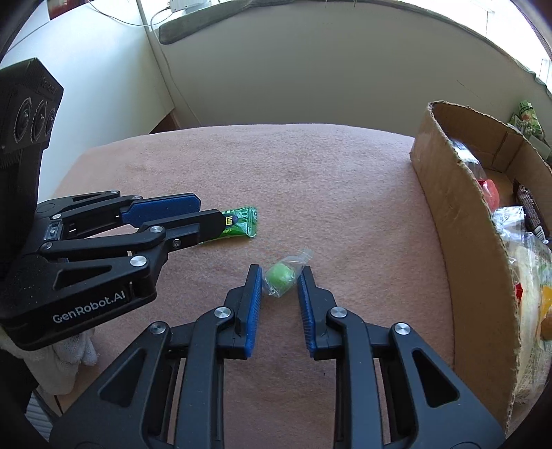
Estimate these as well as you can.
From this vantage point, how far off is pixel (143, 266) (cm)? Close to 6.6 cm.
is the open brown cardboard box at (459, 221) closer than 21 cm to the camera Yes.
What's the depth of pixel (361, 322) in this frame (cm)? Its depth is about 6.9 cm.
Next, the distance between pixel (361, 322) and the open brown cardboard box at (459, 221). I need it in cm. Somewhere around 8.4 cm.
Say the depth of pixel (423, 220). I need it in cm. Approximately 13.1 cm.
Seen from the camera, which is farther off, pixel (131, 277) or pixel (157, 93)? My answer is pixel (157, 93).
